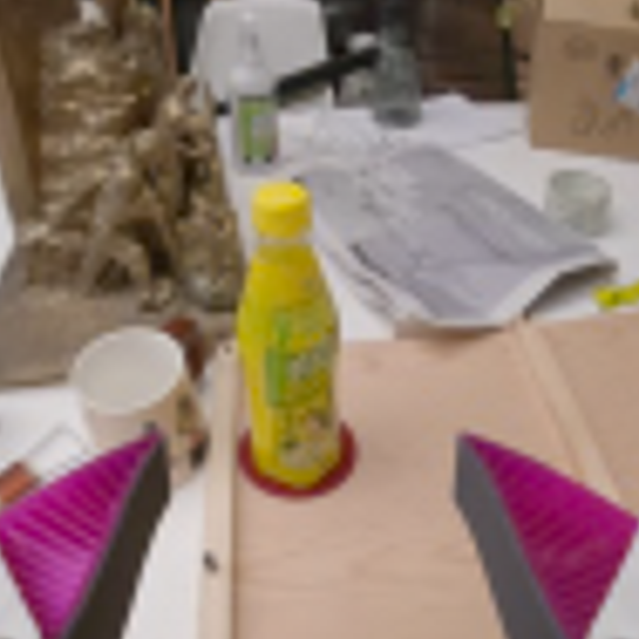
depth of the surface at column 166, row 16 = 2.132 m
3D dist the surface at column 166, row 16 to the surface at column 200, row 615 = 2.342 m
nearer to lens (the surface at column 30, row 533 / the surface at column 139, row 57) = The surface at column 30, row 533
the surface at column 458, row 139 camera distance = 0.915 m
estimated depth of the surface at column 547, row 343 = 0.530 m
camera depth of the surface at column 200, row 615 = 0.336 m
range to the surface at column 390, row 486 = 0.433 m
measured distance the surface at column 458, row 139 to the surface at column 139, row 57 = 0.536 m
